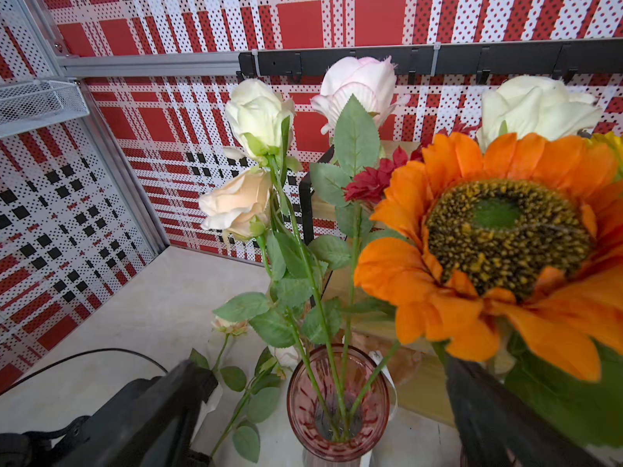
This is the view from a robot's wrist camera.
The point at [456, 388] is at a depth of 0.089 m.
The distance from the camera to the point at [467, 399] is 0.083 m.
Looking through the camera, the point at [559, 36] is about 0.295 m away.
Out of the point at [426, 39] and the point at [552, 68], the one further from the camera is the point at [426, 39].
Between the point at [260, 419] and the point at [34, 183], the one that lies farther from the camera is the point at [34, 183].
